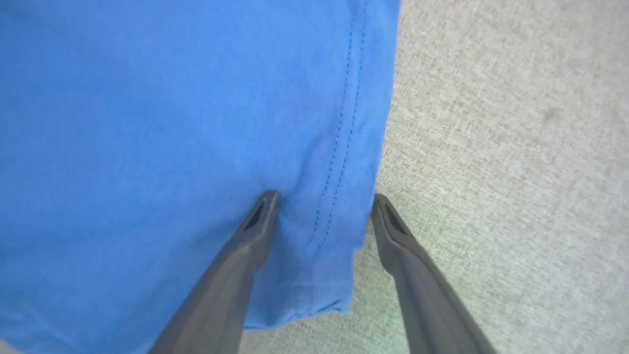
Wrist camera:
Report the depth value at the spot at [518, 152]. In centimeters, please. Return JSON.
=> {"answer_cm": 9.9}
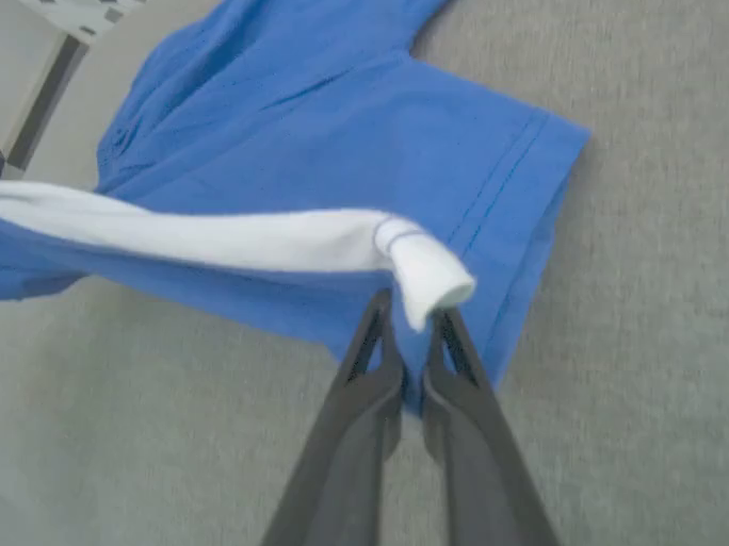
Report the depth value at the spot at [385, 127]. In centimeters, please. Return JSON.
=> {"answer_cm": 19.7}
